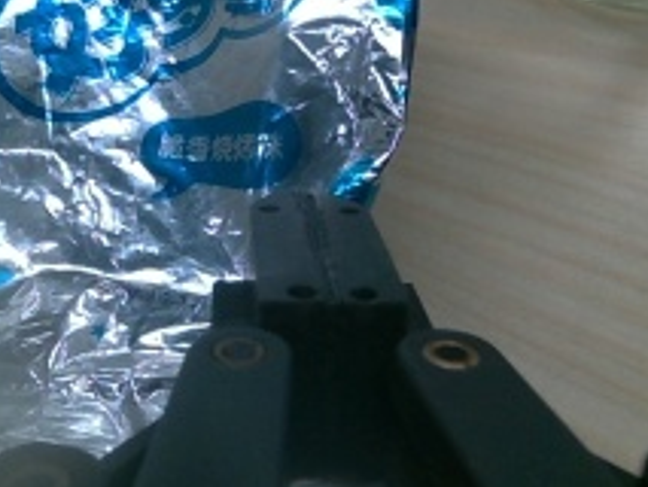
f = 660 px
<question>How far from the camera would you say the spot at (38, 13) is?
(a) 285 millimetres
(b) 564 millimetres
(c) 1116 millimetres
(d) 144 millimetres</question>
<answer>d</answer>
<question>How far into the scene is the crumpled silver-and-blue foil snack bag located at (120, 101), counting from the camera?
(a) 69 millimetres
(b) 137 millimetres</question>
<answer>b</answer>
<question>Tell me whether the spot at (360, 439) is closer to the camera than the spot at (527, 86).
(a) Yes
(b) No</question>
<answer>a</answer>
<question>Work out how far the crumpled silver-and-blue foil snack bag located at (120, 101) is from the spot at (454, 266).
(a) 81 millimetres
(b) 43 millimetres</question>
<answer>a</answer>
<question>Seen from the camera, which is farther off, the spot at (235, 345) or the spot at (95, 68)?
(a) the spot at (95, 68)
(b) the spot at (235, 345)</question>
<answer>a</answer>
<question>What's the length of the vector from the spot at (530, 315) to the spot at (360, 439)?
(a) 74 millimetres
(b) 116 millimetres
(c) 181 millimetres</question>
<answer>a</answer>
